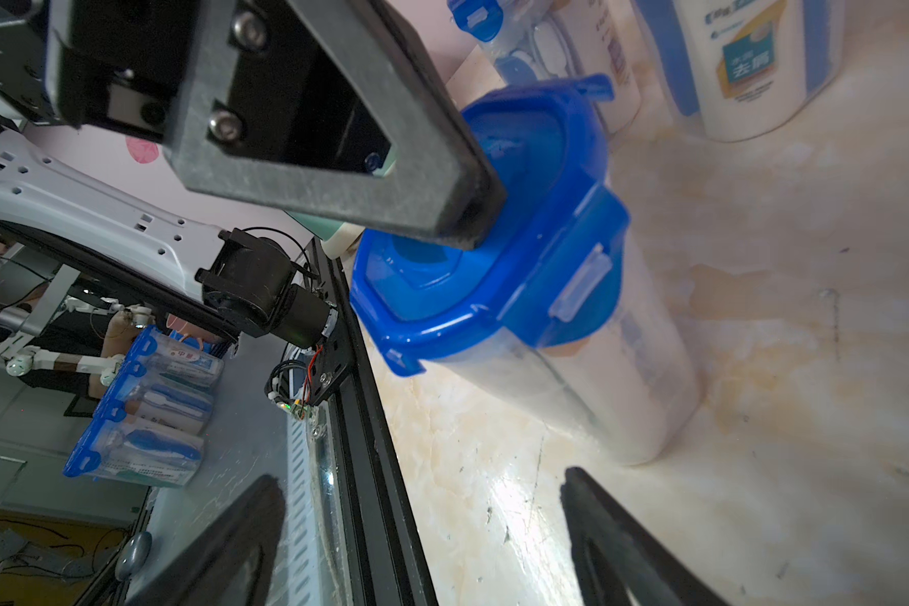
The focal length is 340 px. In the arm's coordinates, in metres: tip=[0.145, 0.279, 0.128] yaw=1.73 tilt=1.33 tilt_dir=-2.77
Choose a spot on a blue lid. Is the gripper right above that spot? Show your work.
Blue lid: at (469, 22)
Going straight down, the gripper lands at: (594, 565)
Gap right in the picture ~ 0.063 m (measured parallel to the ground, though from here the point appears left of the landing spot)
Gap up in the picture ~ 0.233 m
Picture right, in the arm's axes = (cos(yaw), sin(yaw)) = (cos(1.73), sin(1.73)) = (-0.159, 0.987)
Picture up, in the arm's axes = (-sin(yaw), cos(yaw)) = (-0.987, -0.159)
Move = gap right * picture right + gap up * picture up = 0.063 * (-0.159, 0.987) + 0.233 * (-0.987, -0.159) = (-0.240, 0.025) m
Target = tip + move = (0.145, 0.279) + (-0.240, 0.025) = (-0.095, 0.304) m
Length of the move = sqrt((-0.240)**2 + 0.025**2) = 0.241 m
Lined up (within 0.02 m)? 0.241 >= 0.02, so no
